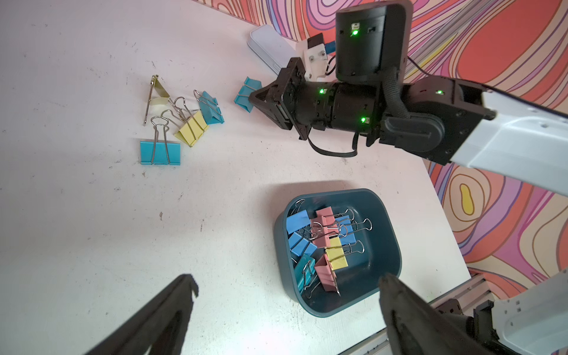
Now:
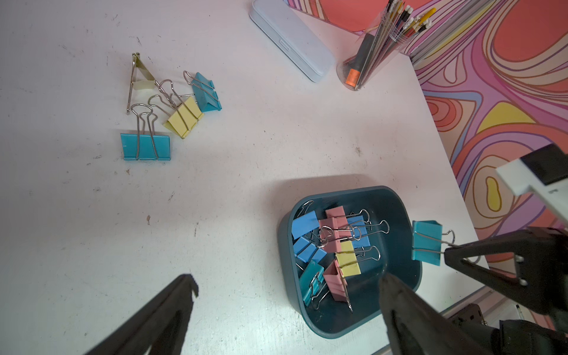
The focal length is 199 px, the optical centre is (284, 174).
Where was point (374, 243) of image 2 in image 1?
[360, 238]
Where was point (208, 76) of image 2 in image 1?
[212, 94]
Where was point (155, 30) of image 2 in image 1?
[167, 55]
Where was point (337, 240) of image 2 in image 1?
[326, 235]
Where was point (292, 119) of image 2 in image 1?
[285, 131]
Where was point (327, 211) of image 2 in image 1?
[317, 212]
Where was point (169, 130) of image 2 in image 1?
[178, 139]
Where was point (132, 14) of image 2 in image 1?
[148, 42]
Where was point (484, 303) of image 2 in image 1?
[463, 299]
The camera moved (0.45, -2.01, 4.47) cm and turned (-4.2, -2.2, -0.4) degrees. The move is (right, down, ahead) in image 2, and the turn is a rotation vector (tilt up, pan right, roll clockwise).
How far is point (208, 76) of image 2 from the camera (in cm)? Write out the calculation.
Match in image 1: (212, 94)
Lens distortion: small, but non-square pixels can throw off triangulation
Depth by eye ≈ 34.1 cm
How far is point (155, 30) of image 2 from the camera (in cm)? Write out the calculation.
Match in image 1: (167, 55)
Lens distortion: small, but non-square pixels can throw off triangulation
Depth by eye ≈ 32.4 cm
